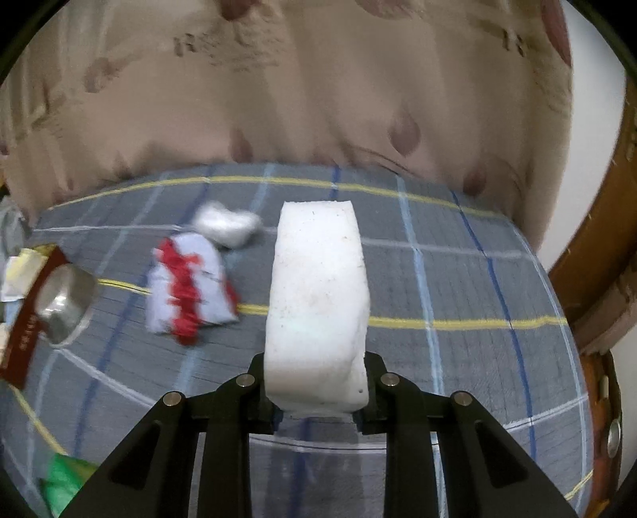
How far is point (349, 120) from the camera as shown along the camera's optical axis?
32.3 centimetres

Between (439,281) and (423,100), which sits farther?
(423,100)

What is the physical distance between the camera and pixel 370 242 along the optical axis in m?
0.281

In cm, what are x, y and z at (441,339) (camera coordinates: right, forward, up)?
(11.3, 19.7, -6.3)

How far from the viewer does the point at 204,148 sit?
0.360 meters

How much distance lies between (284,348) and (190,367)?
157 mm

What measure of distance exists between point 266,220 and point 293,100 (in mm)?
190

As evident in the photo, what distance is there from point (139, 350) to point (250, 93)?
0.362 m

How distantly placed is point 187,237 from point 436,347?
0.886ft

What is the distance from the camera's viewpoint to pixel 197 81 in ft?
0.875

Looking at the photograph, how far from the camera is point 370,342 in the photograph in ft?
0.651

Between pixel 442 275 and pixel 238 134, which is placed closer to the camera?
pixel 442 275

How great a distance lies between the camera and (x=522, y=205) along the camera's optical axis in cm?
33.1

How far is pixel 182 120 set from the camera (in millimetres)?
314

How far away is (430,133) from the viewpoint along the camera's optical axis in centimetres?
31.9

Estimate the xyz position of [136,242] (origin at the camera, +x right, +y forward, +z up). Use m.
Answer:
(-0.258, 0.278, 0.040)

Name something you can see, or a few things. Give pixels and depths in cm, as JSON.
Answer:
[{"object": "grey plaid cloth", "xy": [457, 358], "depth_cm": 18.3}, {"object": "white fluffy ball", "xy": [226, 224], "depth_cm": 24.9}, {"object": "white rectangular foam block", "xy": [318, 302], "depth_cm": 6.8}]

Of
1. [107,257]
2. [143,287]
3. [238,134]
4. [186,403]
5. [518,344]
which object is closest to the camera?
[186,403]
